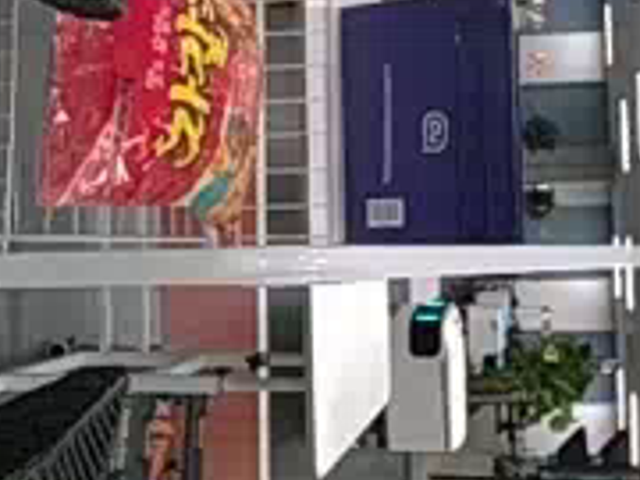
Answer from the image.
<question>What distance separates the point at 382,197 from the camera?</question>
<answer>4.7 ft</answer>
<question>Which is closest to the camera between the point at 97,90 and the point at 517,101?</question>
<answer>The point at 97,90</answer>
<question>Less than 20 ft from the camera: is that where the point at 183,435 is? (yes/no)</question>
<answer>Yes</answer>
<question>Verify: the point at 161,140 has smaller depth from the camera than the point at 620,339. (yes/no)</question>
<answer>Yes</answer>
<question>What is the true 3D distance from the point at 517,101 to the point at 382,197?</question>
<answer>1.0 ft</answer>
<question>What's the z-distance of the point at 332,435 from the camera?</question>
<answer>4.5 ft</answer>
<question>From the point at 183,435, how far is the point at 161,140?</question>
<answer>6.2 ft</answer>
